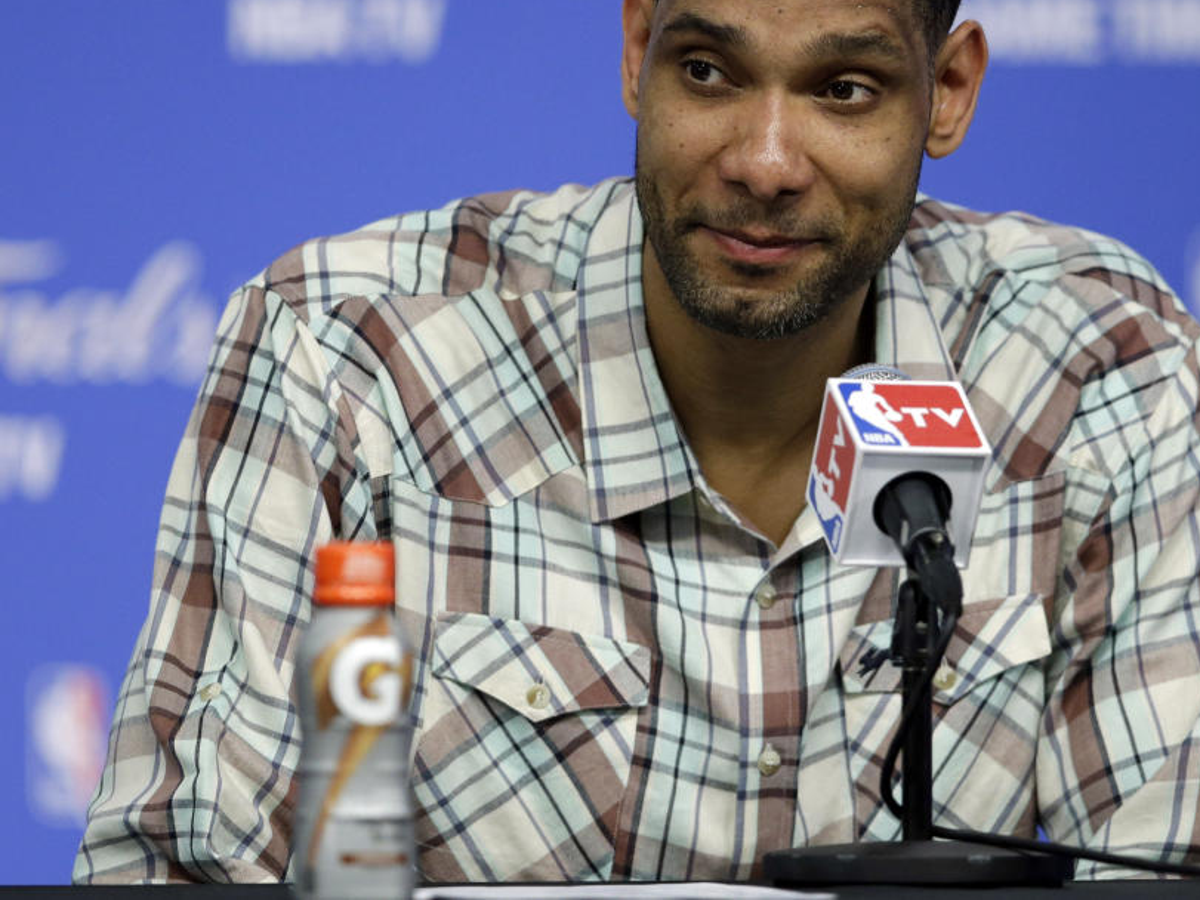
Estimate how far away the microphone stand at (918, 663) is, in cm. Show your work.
Edges: (923, 474), (923, 888)
Actual size across the view: about 17.9 cm
Size in pixels = 888 - 474 = 414 px
Focal length: about 11210 px
Depth = focal length * actual size / size in pixels = 11210 * 17.9 / 414 = 484.7 cm
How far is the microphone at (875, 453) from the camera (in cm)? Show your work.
Edges: (890, 369), (890, 567)
Actual size across the view: about 8.6 cm
Size in pixels = 567 - 369 = 198 px
Depth = focal length * actual size / size in pixels = 11210 * 8.6 / 198 = 486.9 cm
